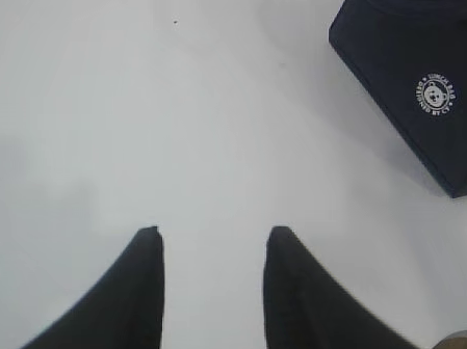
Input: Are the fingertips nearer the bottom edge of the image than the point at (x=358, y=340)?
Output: nope
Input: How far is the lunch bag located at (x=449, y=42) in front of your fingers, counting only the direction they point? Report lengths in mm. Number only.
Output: 287
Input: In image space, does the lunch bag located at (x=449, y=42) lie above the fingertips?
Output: yep
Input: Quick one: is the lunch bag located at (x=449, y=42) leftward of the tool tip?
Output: nope
